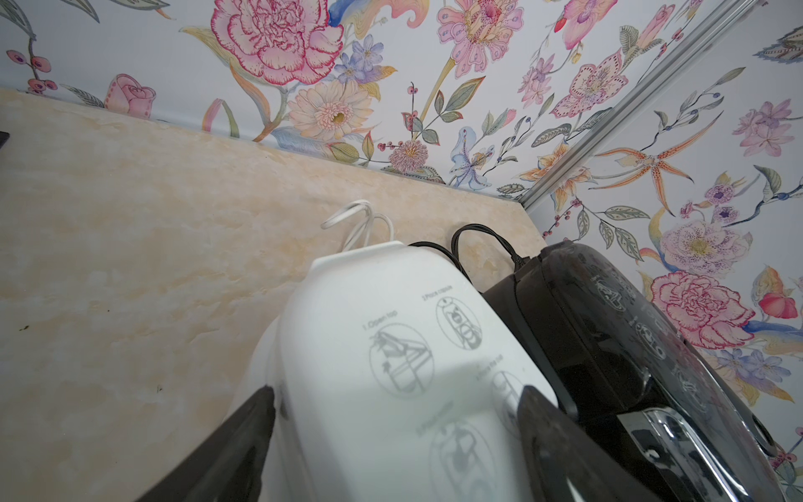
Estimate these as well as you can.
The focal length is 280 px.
Query: Lateral offset direction of the black coffee machine near (640, 391) relative to the TCP: left or right?
Result: right
Query: What is the remaining forward travel for the fingers to reach the black coffee machine near (640, 391)? Round it.
Result: about 0.05 m
